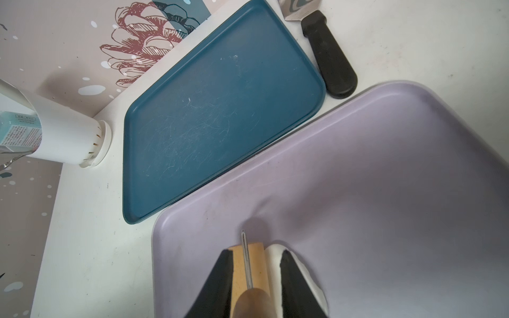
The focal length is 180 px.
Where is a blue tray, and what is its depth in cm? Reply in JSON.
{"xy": [244, 87], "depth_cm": 28.5}
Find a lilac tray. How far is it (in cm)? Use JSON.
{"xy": [380, 191], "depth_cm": 17.1}
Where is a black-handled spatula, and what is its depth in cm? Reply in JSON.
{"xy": [299, 10], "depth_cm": 28.5}
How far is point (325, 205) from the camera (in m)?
0.19
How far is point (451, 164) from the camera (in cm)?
15.5
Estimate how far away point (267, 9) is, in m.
0.31
